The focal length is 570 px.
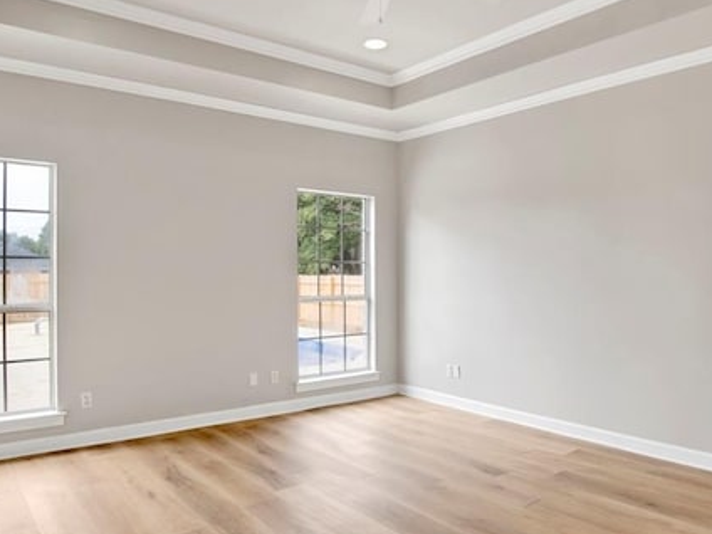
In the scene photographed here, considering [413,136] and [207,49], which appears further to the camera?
[413,136]

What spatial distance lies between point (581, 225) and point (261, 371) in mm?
3084

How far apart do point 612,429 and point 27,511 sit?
387cm

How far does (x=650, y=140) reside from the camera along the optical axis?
13.2ft

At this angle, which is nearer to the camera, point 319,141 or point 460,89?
point 460,89

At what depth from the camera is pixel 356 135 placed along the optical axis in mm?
5903

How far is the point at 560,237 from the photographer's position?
15.1 feet

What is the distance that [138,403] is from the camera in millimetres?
4686

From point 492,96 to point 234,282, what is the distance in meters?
2.77

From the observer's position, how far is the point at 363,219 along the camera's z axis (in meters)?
6.13

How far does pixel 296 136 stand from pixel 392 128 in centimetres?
109

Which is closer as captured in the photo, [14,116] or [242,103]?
[14,116]

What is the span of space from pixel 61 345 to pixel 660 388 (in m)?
4.38

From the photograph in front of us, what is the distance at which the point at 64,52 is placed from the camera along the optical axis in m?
4.04

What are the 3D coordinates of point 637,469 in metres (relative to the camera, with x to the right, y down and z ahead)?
(1.89, 1.36, 3.71)

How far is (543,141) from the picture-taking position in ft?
15.6

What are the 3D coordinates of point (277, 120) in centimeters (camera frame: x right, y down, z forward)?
(-72, -137, 539)

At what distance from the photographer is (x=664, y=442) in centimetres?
390

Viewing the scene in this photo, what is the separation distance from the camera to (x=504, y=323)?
5062 mm

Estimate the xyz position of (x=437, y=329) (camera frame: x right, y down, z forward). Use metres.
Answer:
(0.84, 0.64, 5.75)

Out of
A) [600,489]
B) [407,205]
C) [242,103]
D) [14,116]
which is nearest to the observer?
[600,489]

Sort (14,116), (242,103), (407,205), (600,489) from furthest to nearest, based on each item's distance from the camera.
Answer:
(407,205), (242,103), (14,116), (600,489)

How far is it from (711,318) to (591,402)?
3.67 feet
